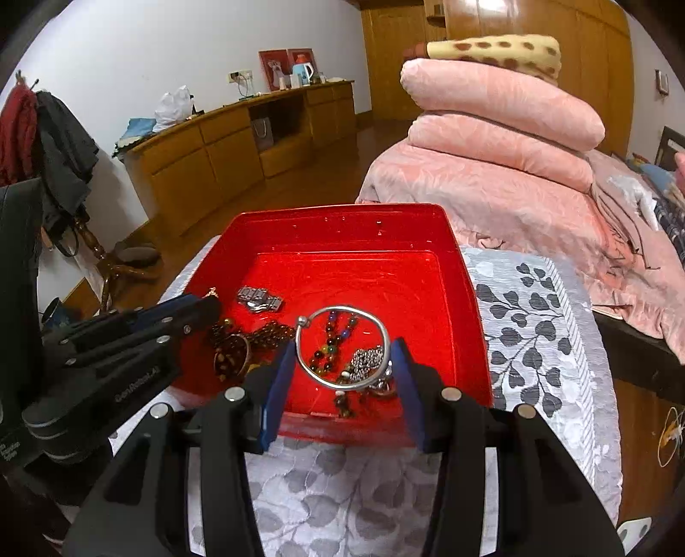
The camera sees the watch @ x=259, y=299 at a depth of 266 millimeters.
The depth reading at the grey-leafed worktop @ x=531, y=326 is 217 millimeters.
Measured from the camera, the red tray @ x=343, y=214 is 294 millimeters away.
